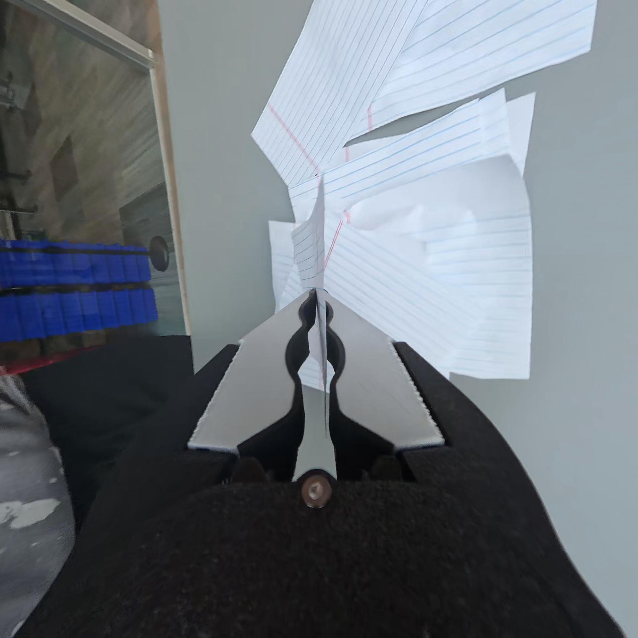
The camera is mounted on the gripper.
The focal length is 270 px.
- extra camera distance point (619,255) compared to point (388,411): 4 cm
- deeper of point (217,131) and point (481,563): Point (217,131)
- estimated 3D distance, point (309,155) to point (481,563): 23 cm
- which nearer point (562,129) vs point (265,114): Point (562,129)
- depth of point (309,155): 20 cm
